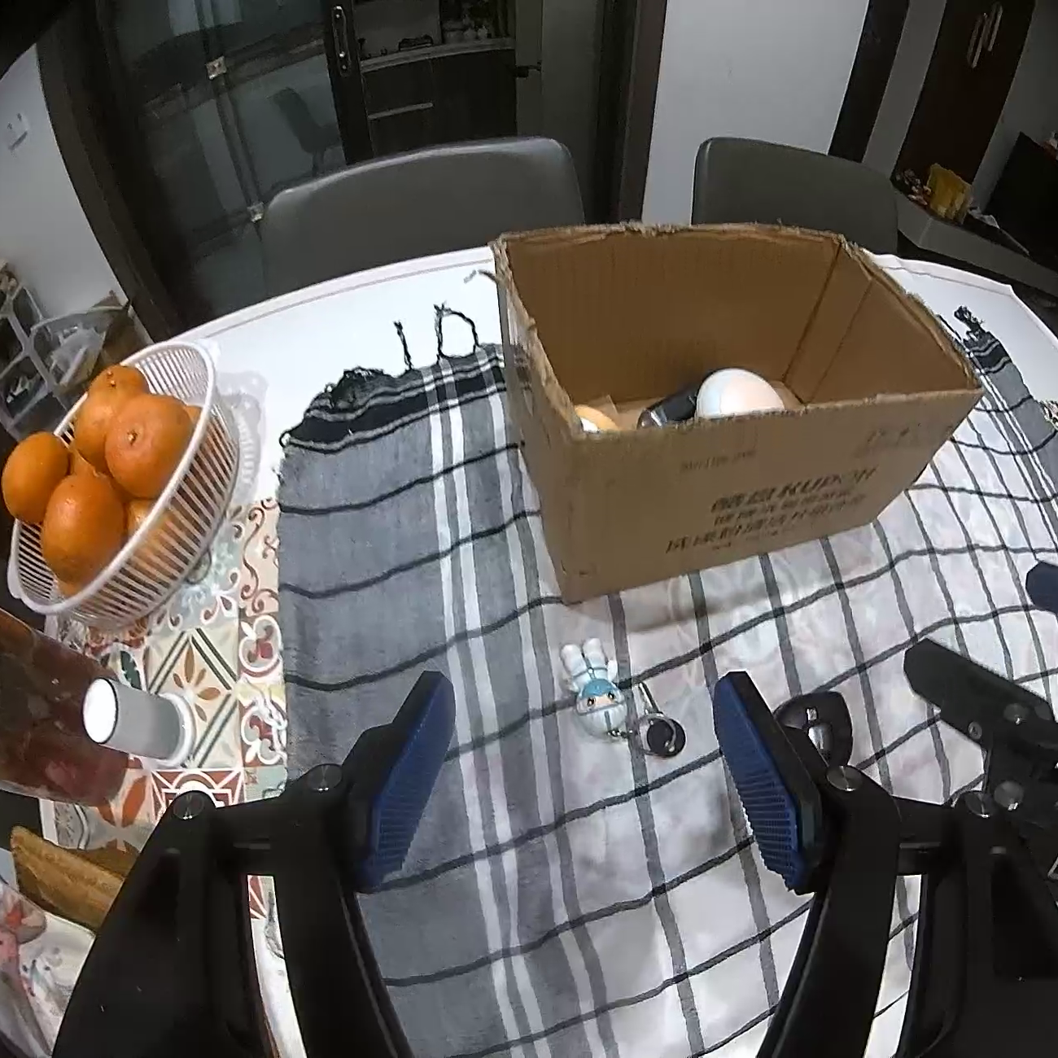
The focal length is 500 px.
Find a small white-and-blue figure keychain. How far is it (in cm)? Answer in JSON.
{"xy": [600, 703], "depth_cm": 24.3}
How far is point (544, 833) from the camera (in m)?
0.225
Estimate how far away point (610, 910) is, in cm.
21.5
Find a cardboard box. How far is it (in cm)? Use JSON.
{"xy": [614, 317], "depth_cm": 28.2}
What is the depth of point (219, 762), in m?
0.234
